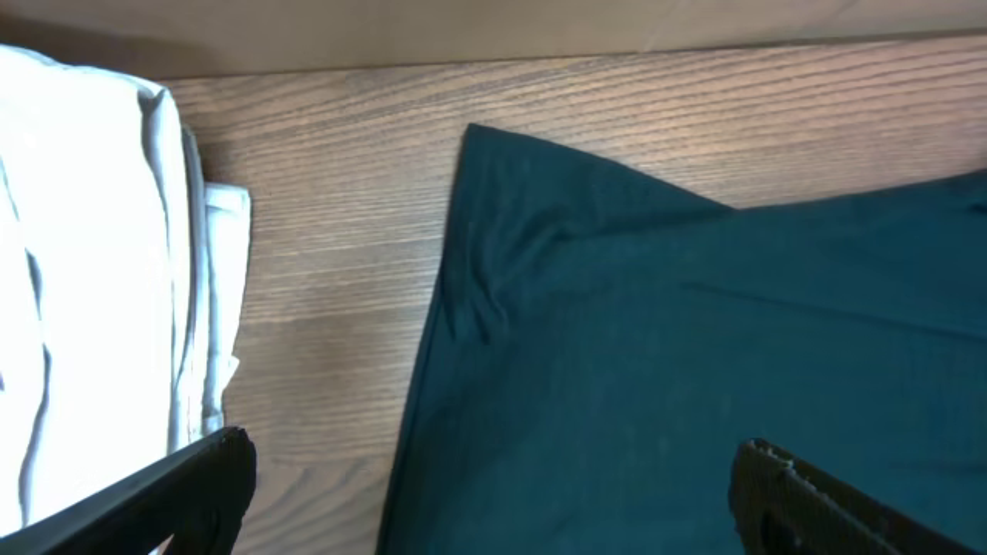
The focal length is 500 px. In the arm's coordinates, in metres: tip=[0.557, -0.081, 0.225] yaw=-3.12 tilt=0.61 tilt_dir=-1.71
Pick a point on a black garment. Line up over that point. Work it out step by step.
Black garment: pixel (659, 326)
Where the gripper would land: (453, 384)
Error right in the picture ≈ 0.137 m
Error up in the picture ≈ 0.039 m
Picture right, in the arm's axes = (cos(yaw), sin(yaw)) = (cos(-3.12), sin(-3.12)) = (-1.000, -0.022)
Picture up, in the arm's axes = (-sin(yaw), cos(yaw)) = (0.022, -1.000)
Move = error right · picture right + error up · picture up = 0.137 · (-1.000, -0.022) + 0.039 · (0.022, -1.000) = (-0.136, -0.042) m
New position = tip + move = (0.557, -0.081) + (-0.136, -0.042) = (0.421, -0.123) m
Distance to move = √((-0.136)² + (-0.042)²) = 0.142 m
Already lined up (within 0.02 m)? 0.142 ≥ 0.02, so no
